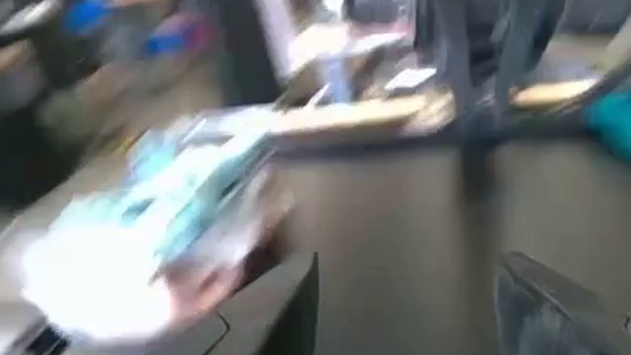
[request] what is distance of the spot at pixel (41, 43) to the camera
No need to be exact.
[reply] 4.0 m.
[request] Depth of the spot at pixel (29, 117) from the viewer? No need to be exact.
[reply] 3.3 m.
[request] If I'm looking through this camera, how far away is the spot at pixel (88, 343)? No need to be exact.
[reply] 0.4 m.
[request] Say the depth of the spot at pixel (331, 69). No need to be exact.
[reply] 1.8 m.
